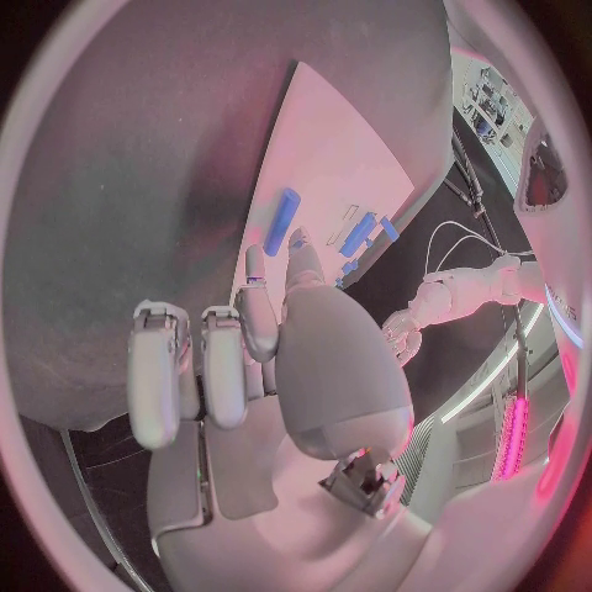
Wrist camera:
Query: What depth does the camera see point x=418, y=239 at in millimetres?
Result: About 634mm.
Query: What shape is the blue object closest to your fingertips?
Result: It is a long, narrow bar.
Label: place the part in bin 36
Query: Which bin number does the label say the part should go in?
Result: Bin 36
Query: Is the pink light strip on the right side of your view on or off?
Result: On
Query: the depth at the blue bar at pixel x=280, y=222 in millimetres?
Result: About 121mm.
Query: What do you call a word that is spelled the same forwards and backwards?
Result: It is called a palindrome.
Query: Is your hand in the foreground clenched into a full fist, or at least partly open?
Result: Partly open
